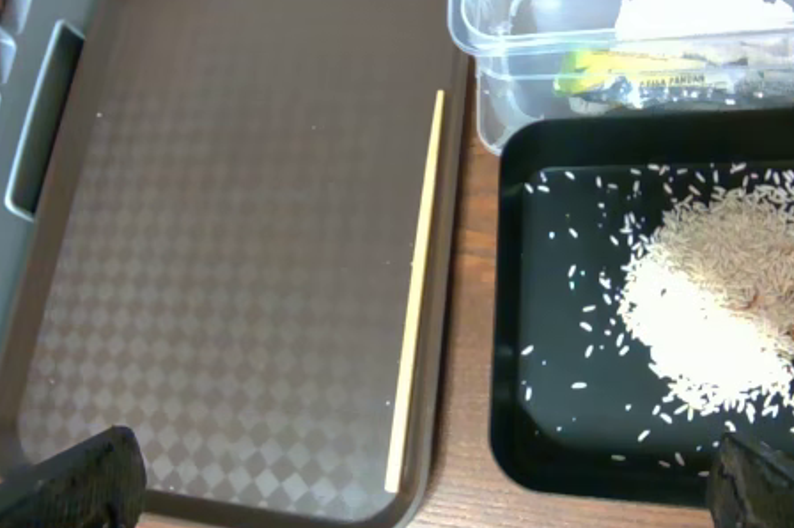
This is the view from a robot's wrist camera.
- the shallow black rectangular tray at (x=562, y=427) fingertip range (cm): 22.1
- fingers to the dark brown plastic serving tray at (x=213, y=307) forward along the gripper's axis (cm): 25.1
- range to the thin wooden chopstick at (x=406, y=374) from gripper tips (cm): 22.7
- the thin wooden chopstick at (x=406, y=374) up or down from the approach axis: down
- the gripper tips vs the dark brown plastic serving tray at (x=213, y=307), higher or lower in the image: lower
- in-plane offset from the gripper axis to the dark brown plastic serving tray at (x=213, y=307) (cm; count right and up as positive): [-13.2, -10.1]
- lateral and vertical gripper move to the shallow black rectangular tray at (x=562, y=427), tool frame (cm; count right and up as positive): [7.4, -12.6]
